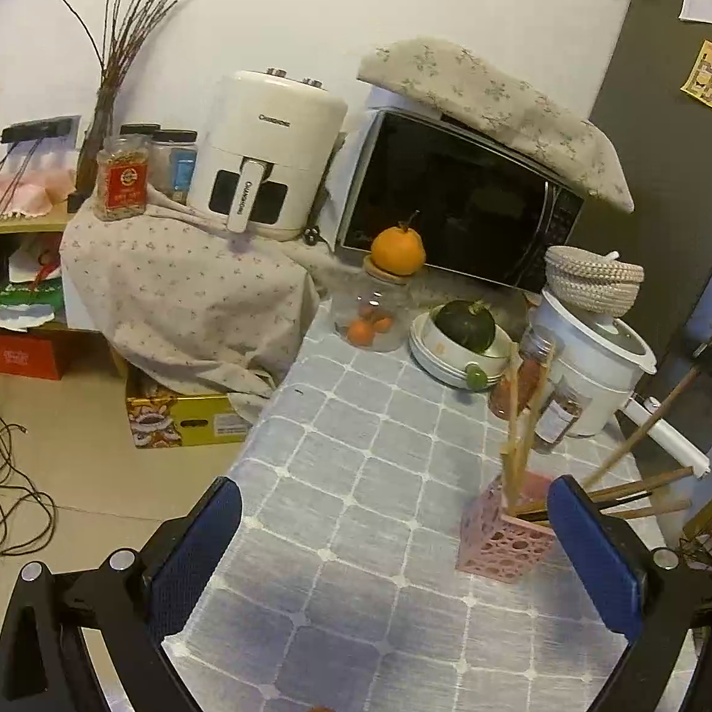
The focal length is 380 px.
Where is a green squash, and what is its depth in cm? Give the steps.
Location: (466, 322)
Edge pixels: (447, 303), (491, 343)
Size in pixels = √((491 − 447)² + (343 − 303)²) = 59 px
True size ≈ 9.5 cm
Depth = focal length × true size / size in pixels = 380 × 9.5 / 59 = 61.2 cm
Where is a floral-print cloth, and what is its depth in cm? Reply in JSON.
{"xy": [432, 71], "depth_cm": 41.4}
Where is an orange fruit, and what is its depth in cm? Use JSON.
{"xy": [361, 333], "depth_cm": 58.7}
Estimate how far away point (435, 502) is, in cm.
40.1
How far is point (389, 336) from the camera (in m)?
0.640
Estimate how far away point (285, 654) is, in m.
0.221
